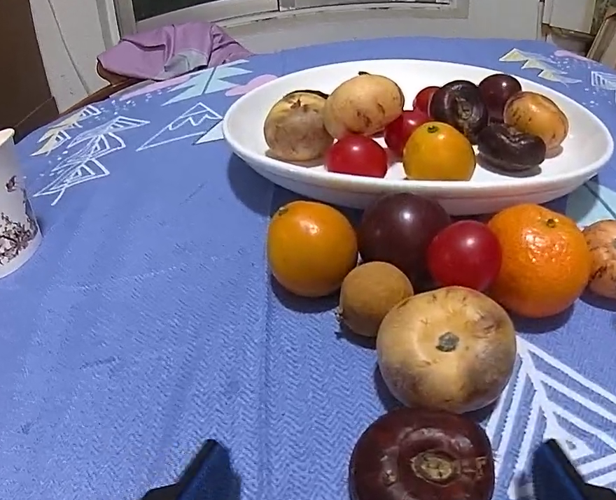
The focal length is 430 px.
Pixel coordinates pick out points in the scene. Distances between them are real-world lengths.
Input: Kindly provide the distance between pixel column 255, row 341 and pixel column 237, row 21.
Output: Roughly 1377 mm
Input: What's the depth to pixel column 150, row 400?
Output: Roughly 152 mm
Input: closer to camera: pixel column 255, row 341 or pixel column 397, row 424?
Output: Pixel column 397, row 424
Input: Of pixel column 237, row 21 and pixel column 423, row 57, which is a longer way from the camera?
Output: Pixel column 237, row 21
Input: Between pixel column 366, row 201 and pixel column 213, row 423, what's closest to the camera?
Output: Pixel column 213, row 423
